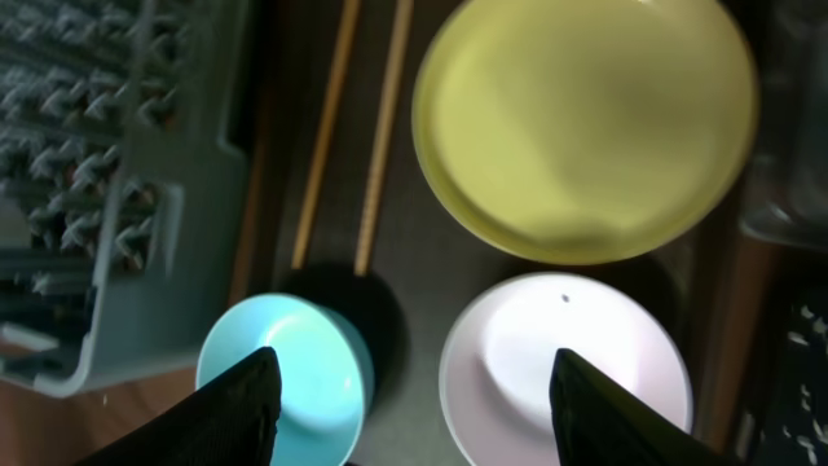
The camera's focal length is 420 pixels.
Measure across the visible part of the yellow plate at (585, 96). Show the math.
Actual size: about 18.5 cm
Opposite edges: (414, 132), (752, 132)
Size in pixels = 752 - 414 = 338 px
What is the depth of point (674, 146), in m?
0.243
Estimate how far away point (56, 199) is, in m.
0.372
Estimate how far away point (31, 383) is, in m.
0.248
